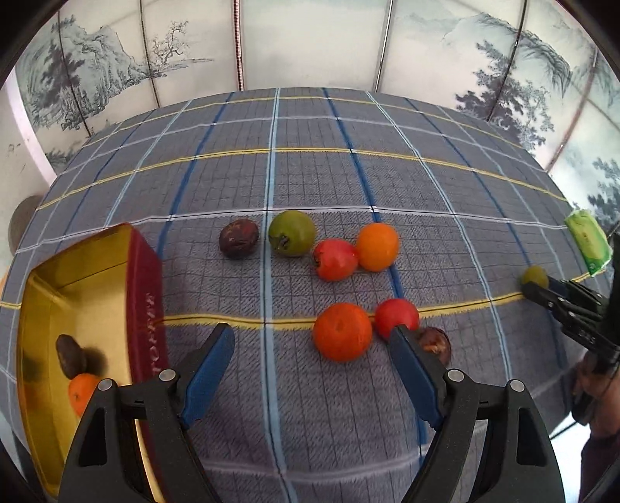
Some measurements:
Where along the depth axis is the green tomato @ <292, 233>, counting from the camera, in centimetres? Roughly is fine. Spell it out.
seventeen centimetres

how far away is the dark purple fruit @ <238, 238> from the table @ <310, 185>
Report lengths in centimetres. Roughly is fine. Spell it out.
eleven centimetres

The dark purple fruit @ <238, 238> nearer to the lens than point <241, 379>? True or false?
false

